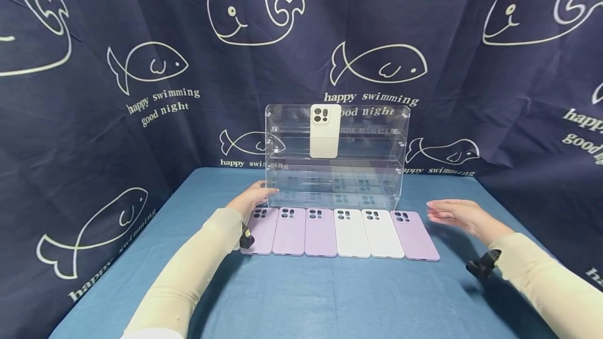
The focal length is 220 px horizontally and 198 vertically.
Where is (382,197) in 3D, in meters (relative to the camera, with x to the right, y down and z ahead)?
(0.257, 0.094, 0.658)

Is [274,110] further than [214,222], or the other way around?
[274,110]

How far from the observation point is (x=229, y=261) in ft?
1.66

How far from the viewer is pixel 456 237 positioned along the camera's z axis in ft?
1.79

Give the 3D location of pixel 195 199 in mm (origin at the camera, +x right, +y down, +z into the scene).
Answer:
(-317, 105, 695)

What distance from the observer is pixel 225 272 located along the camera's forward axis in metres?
0.48

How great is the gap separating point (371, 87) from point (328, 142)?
0.687 feet

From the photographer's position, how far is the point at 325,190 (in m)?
0.69

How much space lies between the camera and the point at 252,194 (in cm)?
53.1

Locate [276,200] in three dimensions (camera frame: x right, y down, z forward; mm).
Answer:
(-61, 102, 662)

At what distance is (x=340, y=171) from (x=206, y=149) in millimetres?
489

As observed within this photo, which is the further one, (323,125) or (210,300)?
(323,125)

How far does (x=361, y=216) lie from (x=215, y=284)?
39.3 cm

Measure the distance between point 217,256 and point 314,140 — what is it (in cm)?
37.2

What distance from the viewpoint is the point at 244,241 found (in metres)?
0.48

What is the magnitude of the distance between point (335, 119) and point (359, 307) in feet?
1.48

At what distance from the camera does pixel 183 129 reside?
29.42 inches

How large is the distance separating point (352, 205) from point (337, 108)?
301mm

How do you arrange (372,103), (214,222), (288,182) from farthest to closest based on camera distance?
(288,182) > (372,103) > (214,222)

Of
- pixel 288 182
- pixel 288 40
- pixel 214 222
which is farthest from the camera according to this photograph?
pixel 288 182

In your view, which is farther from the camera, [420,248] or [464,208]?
[420,248]

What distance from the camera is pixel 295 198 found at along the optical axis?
0.66m

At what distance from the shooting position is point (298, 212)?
0.62m
